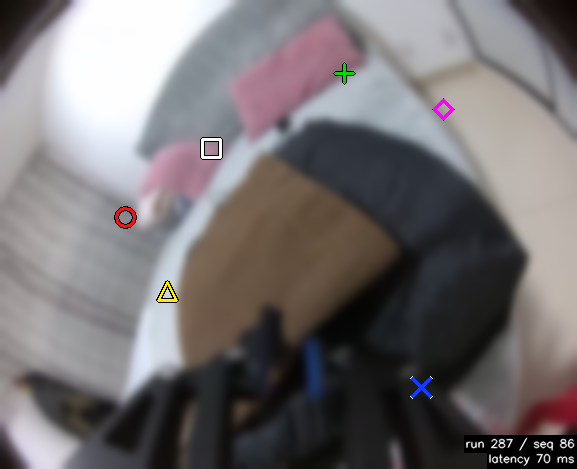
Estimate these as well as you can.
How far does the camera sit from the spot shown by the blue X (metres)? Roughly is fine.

about 0.05 metres

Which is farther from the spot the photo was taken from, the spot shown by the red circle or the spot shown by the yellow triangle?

the spot shown by the red circle

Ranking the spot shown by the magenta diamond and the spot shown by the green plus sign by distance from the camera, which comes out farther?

the spot shown by the magenta diamond

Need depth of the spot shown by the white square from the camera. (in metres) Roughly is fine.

about 1.23 metres

